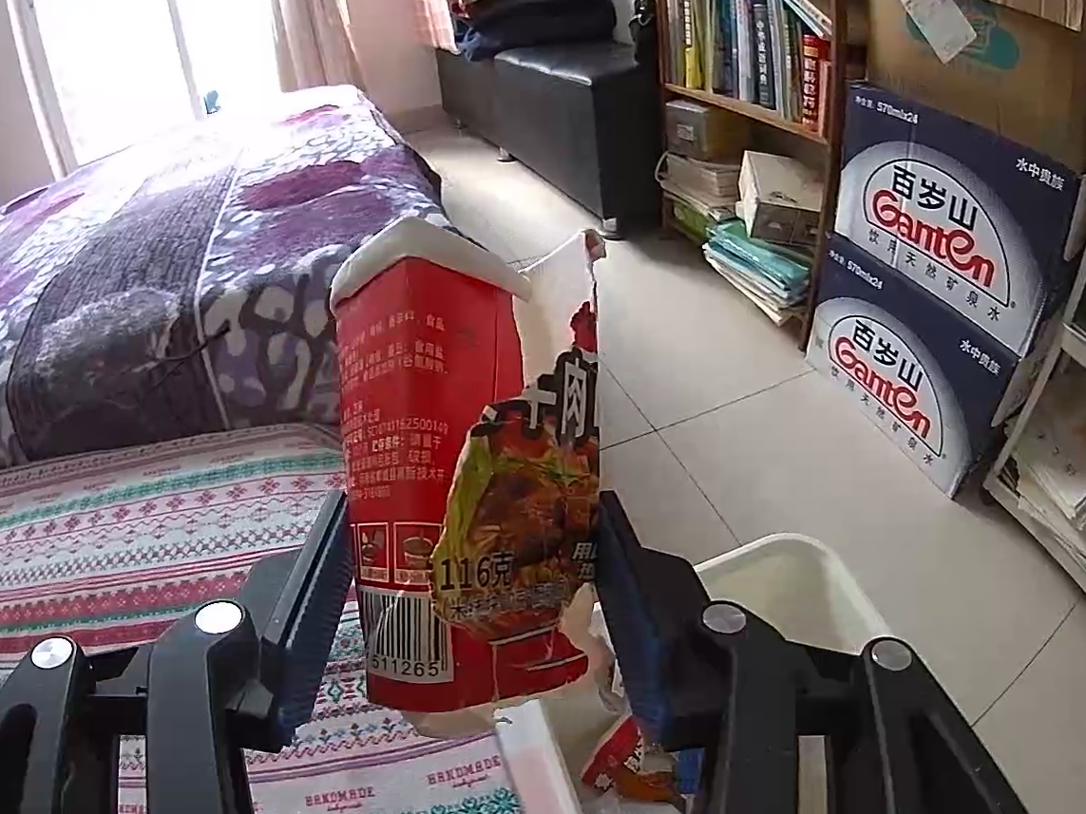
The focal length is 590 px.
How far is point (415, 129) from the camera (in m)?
2.339
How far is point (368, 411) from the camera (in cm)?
9.9
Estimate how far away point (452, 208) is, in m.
1.577
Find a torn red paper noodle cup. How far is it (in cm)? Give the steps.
Location: (467, 362)
Edge pixels: (347, 465), (598, 469)
Size in the image = √((598 - 347)² + (469 - 465)²) = 251 px
Real size ≈ 4.5 cm
Distance = focal length · real size / size in the image = 590 · 4.5 / 251 = 10.6 cm
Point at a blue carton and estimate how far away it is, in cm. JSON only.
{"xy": [905, 152], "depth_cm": 55.2}
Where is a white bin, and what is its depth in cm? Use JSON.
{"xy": [795, 584], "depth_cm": 34.3}
